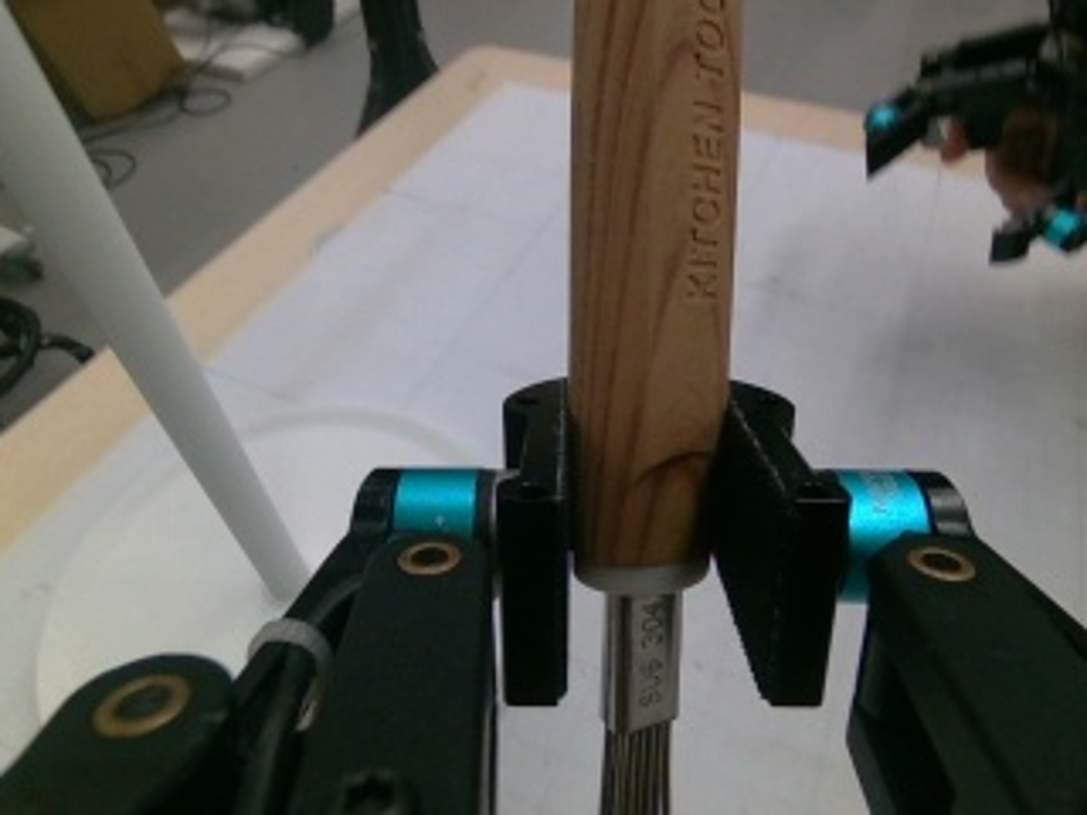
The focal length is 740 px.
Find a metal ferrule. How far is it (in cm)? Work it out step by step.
Position in the image: (636, 704)
Opposite edges: (640, 599), (640, 728)
Span in pixels = 728 − 599 = 129 px
Actual span ≈ 1.6 cm
Distance = focal length × actual span ÷ span in pixels = 740 × 1.6 ÷ 129 = 9.2 cm
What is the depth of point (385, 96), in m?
1.443
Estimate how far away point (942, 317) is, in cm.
46.2
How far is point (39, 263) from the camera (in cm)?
153.0
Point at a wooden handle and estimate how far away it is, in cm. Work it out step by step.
Position in the image: (657, 45)
Opposite edges: (573, 294), (729, 296)
Span in pixels = √((729 − 573)² + (296 − 294)²) = 156 px
Actual span ≈ 1.9 cm
Distance = focal length × actual span ÷ span in pixels = 740 × 1.9 ÷ 156 = 9.0 cm
